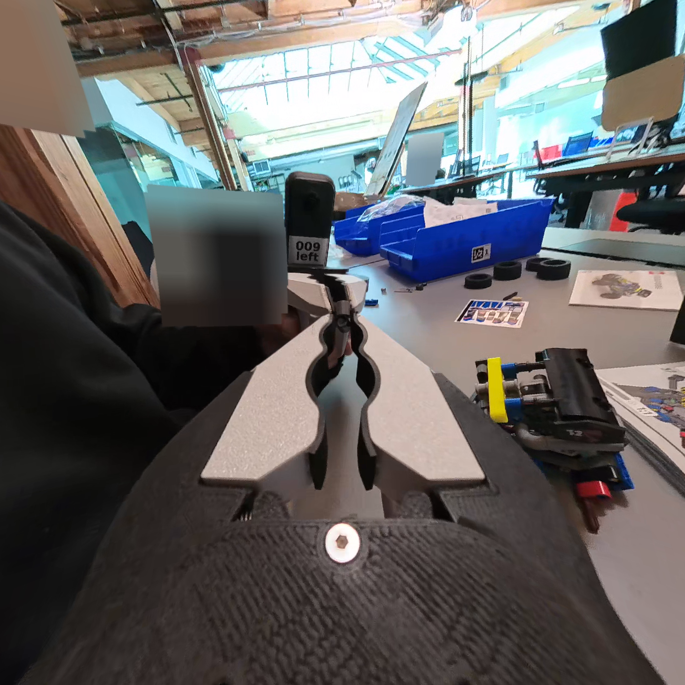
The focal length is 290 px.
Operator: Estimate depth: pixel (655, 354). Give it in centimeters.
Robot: About 26.8 cm.
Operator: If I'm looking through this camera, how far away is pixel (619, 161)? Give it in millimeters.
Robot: 1442 mm.
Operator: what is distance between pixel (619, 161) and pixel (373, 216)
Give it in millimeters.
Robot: That's roughly 1483 mm.
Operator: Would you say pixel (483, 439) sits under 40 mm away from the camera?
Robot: no
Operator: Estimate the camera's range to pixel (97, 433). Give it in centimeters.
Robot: Around 21.1 cm.
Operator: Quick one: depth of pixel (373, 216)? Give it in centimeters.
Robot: It's roughly 91.7 cm from the lens.
